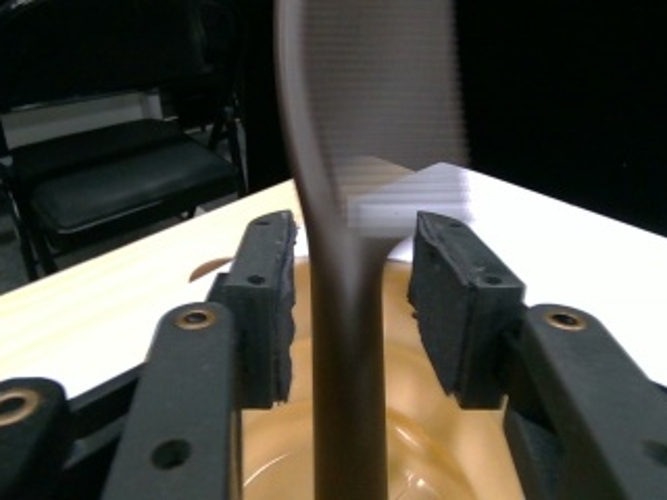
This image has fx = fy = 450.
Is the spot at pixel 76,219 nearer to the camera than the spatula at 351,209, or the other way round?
The spatula at 351,209, by the look of it.

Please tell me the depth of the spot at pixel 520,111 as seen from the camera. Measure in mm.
The camera is 998 mm from the spot at pixel 520,111.

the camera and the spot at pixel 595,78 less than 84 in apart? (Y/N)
Y

